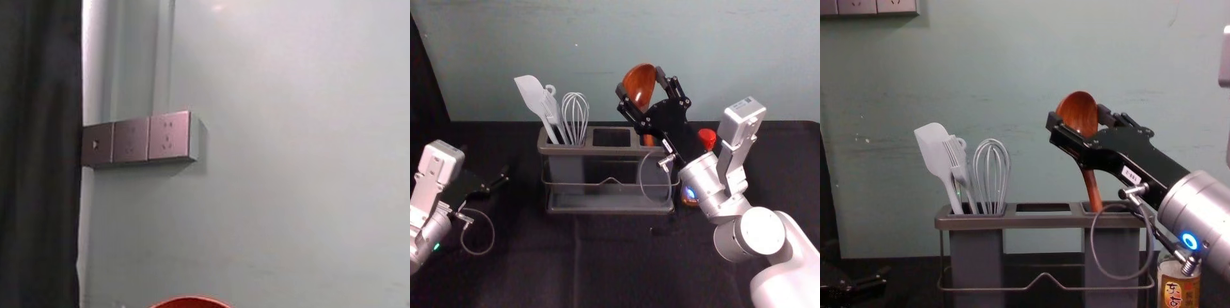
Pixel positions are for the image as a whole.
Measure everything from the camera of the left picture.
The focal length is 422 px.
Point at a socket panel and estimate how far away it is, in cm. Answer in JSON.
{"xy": [140, 141], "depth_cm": 81.2}
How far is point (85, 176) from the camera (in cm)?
90.9
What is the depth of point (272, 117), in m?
0.72
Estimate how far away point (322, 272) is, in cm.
65.4
